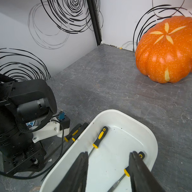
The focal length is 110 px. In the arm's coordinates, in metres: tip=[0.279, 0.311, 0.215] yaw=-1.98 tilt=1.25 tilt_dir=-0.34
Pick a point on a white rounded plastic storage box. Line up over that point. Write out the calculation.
White rounded plastic storage box: at (149, 133)
Spot straight below the gripper: (126, 188)
Error right in the picture ≈ 0.065 m
Error up in the picture ≈ 0.083 m
Picture right, in the arm's axes = (cos(yaw), sin(yaw)) = (cos(-1.98), sin(-1.98)) = (-0.398, -0.917)
Picture up, in the arm's axes = (-sin(yaw), cos(yaw)) = (0.917, -0.398)
Move = error right × picture right + error up × picture up = 0.065 × (-0.398, -0.917) + 0.083 × (0.917, -0.398) = (0.050, -0.093) m
New position = tip + move = (0.279, 0.311) + (0.050, -0.093) = (0.329, 0.218) m
Length of the move = √(0.050² + (-0.093)²) = 0.106 m
Already lined up (within 0.02 m)? 0.106 ≥ 0.02, so no
